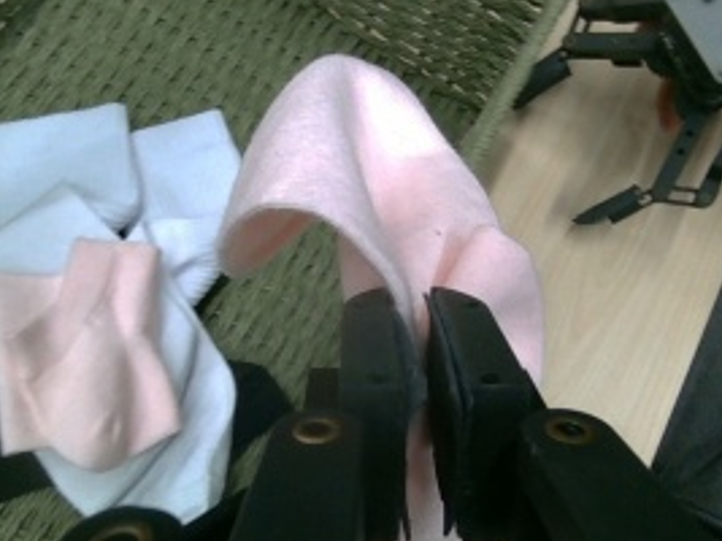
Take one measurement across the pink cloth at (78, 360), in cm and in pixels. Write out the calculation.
Physical span ≈ 8.3 cm
Edge pixels: (67, 270), (93, 469)
Span in pixels = √((93 − 67)² + (469 − 270)²) = 201 px
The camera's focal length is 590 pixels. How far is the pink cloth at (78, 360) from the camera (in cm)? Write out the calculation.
Depth = focal length × physical span / span in pixels = 590 × 8.3 / 201 = 24.4 cm
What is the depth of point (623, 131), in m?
0.378
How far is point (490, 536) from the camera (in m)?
0.082
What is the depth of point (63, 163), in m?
0.287
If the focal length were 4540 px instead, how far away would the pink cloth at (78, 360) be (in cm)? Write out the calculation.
Depth = focal length × physical span / span in pixels = 4540 × 8.3 / 201 = 187.5 cm
